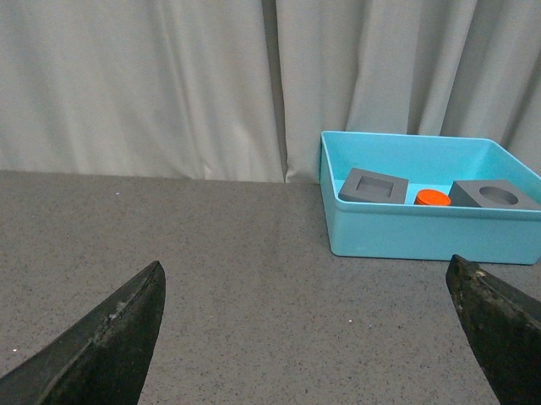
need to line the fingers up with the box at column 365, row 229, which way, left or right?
Right
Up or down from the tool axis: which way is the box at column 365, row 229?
Down
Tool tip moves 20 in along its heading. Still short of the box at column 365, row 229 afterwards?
No
